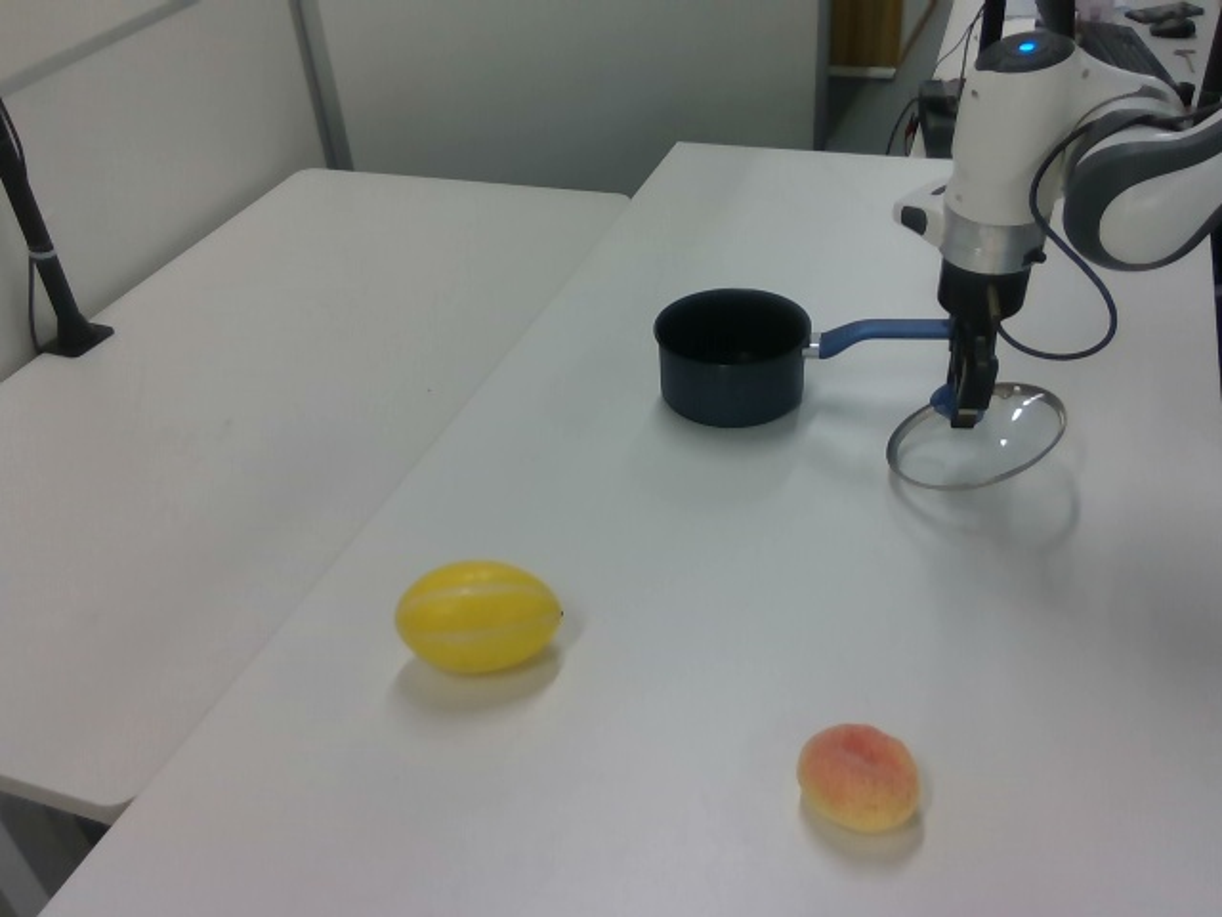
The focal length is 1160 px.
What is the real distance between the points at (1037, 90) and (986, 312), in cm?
20.3
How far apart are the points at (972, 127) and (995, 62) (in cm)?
5.0
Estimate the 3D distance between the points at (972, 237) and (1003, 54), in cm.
14.6
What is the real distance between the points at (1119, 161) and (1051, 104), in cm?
8.2
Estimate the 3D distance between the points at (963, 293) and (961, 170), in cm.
11.3
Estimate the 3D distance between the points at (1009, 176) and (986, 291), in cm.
11.4
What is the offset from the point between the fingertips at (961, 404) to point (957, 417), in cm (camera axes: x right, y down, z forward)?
-1.4, 1.4, -3.4
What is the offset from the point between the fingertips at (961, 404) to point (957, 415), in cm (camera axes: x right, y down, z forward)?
-1.4, 1.2, -3.5
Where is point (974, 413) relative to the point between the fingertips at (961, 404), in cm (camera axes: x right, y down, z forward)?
-0.2, 1.1, -4.9
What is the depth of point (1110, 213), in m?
0.83
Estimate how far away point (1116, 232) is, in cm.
83.4
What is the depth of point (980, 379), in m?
1.02
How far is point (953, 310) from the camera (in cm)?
102.3
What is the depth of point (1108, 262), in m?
0.86
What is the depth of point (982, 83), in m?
0.89
